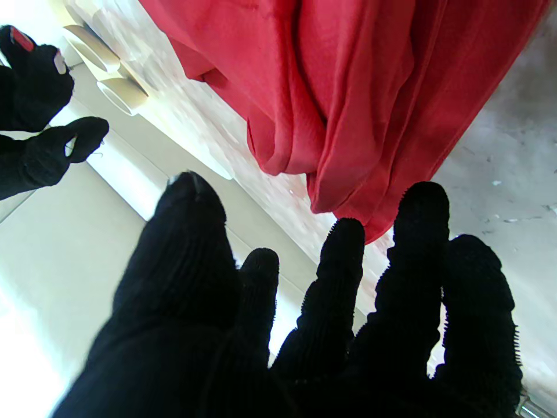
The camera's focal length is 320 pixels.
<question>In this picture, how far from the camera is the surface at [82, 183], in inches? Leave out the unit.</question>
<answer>22.8</answer>
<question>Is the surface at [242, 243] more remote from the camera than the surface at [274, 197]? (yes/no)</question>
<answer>Yes</answer>
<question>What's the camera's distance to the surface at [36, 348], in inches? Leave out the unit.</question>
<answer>17.4</answer>
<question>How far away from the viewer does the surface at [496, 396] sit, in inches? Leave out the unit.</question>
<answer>3.5</answer>
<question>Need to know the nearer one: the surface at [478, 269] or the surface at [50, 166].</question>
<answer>surface at [478, 269]</answer>
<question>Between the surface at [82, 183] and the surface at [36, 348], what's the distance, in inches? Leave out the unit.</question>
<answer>11.0</answer>
